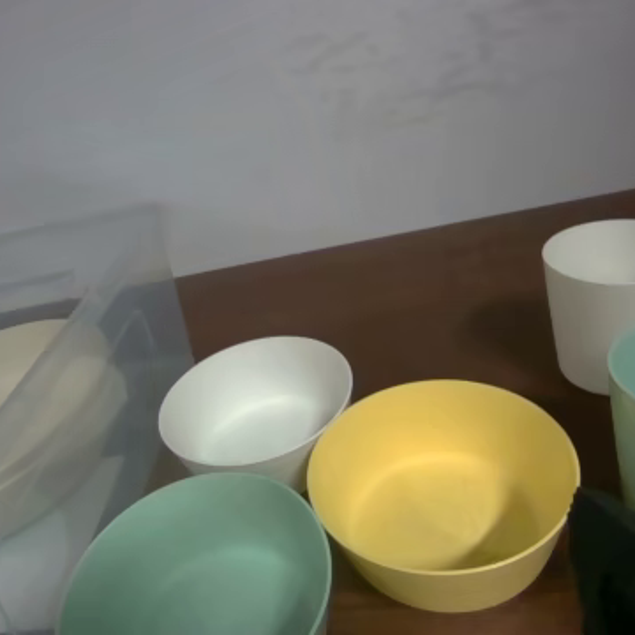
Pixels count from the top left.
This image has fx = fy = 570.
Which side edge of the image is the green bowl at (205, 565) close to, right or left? left
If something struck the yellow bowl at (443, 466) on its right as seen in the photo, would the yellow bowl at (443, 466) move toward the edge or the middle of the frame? the middle
